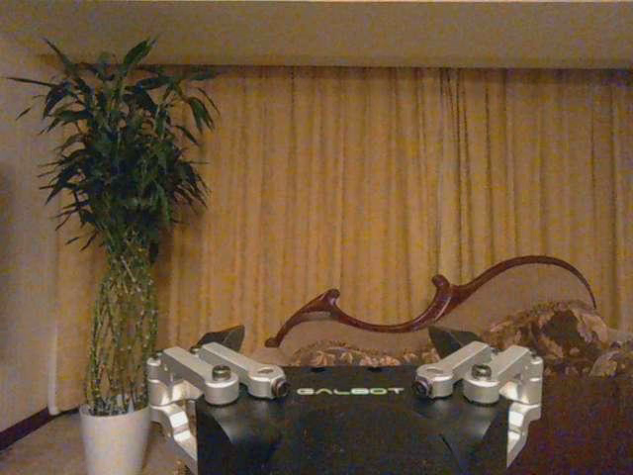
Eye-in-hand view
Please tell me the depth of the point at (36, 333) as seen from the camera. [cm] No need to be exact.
235 cm.
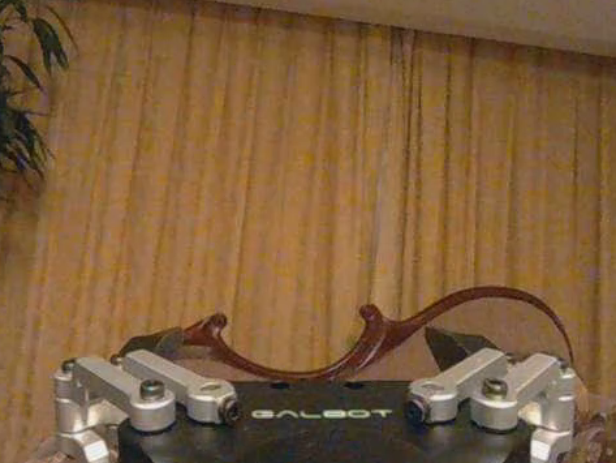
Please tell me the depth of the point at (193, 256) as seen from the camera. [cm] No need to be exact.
233 cm.
